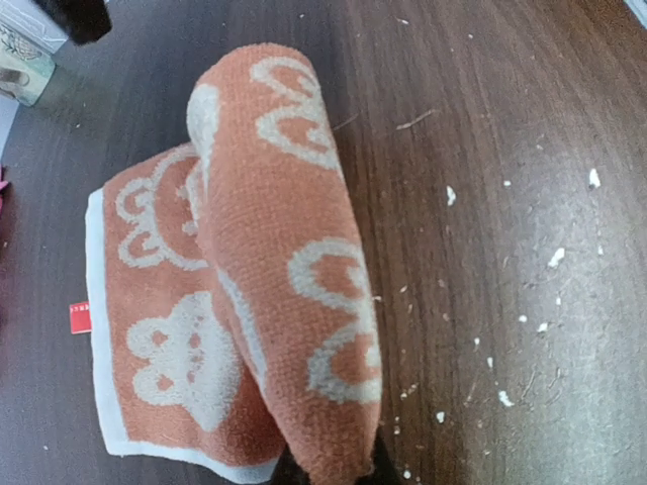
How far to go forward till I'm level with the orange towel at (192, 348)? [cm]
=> about 2.5 cm
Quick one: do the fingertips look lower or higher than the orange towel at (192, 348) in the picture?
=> lower
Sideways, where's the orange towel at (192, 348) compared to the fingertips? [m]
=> left: 0.052 m
